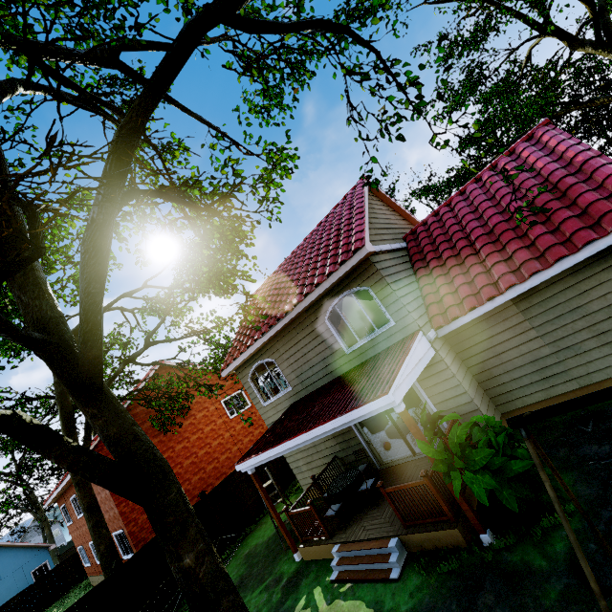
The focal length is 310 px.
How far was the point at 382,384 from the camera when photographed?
645 centimetres

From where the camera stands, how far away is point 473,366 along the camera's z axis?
8.84 meters

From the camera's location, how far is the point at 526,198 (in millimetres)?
8359

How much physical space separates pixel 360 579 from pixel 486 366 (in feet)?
20.0

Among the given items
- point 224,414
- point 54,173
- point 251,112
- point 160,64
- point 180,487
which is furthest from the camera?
point 224,414

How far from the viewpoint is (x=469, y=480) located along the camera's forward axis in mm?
4922

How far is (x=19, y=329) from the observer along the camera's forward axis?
116 inches

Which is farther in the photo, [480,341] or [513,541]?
[480,341]

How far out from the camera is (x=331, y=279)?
30.0ft

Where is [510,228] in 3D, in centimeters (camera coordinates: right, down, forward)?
(553, -211, 828)

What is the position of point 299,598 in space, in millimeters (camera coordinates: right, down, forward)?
(-147, 6918, 7246)

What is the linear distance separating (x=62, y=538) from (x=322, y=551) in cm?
8382

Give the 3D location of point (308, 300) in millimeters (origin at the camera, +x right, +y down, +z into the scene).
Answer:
(76, -168, 9789)

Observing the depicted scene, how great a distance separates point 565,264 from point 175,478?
8.52 m

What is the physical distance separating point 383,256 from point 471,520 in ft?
22.3

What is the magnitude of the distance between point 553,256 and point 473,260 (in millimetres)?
1957

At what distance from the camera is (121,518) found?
14.6 meters

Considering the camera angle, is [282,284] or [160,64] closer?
[160,64]

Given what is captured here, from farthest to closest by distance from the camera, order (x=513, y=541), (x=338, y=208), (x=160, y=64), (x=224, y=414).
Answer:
(x=224, y=414), (x=338, y=208), (x=513, y=541), (x=160, y=64)

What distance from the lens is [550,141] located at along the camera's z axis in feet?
28.0

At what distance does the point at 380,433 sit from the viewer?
13352mm

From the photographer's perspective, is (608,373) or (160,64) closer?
(160,64)

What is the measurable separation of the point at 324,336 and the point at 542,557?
696 cm
